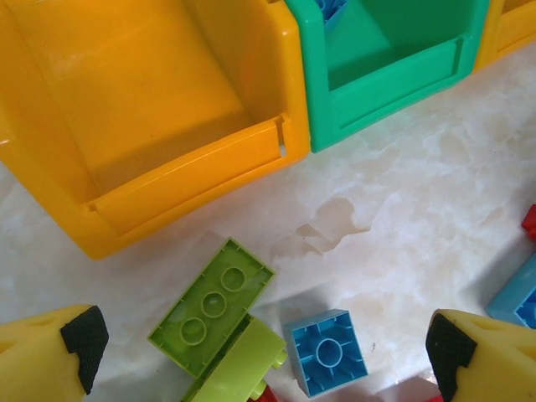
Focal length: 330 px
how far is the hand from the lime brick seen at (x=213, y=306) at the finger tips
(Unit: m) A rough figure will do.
Looks like 0.08 m.
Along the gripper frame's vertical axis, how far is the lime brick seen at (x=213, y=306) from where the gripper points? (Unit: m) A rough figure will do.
The up/down offset of the lime brick seen at (x=213, y=306) from the tool axis, in gripper coordinates, is 0.05 m down.
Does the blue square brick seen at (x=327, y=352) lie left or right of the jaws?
Easy: right.
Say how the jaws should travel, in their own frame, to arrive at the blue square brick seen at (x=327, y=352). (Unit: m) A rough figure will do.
You'd move 0.03 m right, 0.07 m down and 0.05 m forward.
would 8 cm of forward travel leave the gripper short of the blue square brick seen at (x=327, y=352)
no
